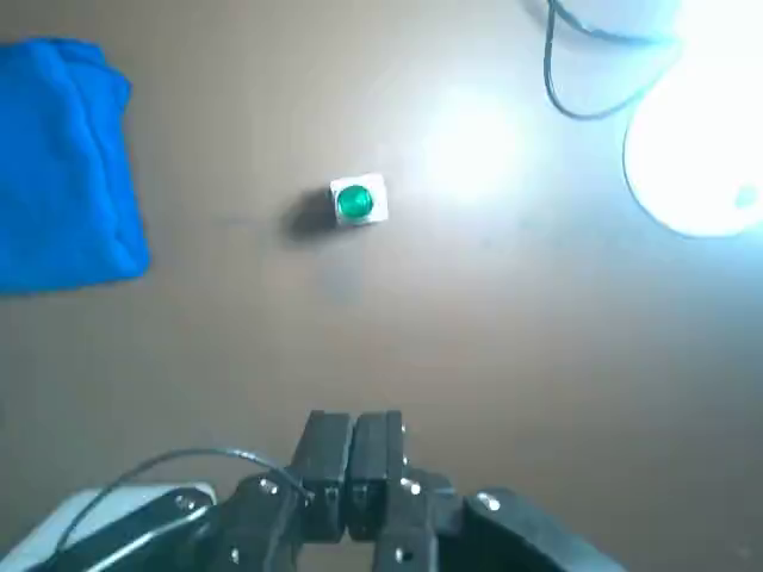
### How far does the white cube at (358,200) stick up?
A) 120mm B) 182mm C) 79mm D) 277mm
C) 79mm

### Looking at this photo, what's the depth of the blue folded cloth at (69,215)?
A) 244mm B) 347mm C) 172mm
B) 347mm

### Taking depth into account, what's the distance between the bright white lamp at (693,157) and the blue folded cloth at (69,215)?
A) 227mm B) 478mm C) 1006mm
B) 478mm

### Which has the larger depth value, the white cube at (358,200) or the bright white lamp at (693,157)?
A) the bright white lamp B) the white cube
A) the bright white lamp

